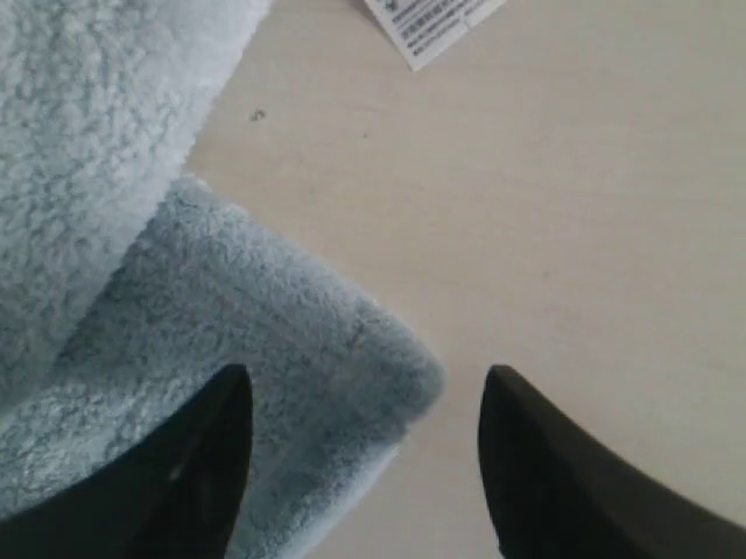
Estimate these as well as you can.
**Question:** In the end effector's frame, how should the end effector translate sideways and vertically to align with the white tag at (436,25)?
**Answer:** right by 0.6 in, up by 3.0 in

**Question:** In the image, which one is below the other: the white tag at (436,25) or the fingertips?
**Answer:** the fingertips

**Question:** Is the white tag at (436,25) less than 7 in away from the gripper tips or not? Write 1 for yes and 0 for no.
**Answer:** 1

